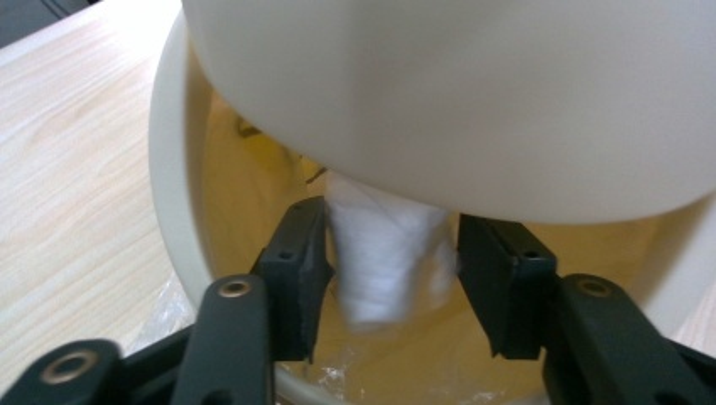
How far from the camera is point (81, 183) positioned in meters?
0.254

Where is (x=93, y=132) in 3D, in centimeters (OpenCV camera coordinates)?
(-19.8, -5.3, 27.3)

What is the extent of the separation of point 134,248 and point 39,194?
3.35 inches

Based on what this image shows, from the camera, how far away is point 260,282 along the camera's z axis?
2.72 inches

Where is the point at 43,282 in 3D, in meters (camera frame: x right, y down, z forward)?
(-0.194, 0.049, 0.224)

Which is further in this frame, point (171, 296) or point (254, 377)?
point (171, 296)

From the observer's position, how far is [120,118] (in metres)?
0.278

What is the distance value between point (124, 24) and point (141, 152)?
5.75 inches

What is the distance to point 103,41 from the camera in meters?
0.315

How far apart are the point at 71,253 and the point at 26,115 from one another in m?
0.133

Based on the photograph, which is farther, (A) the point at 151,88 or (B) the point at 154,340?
(A) the point at 151,88

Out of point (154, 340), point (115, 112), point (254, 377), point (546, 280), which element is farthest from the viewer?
point (115, 112)

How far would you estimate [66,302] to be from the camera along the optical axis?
0.716ft

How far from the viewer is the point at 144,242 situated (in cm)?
23.5

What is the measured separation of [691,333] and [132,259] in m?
0.336

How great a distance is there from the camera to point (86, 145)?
10.52 inches

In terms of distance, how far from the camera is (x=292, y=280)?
70 millimetres
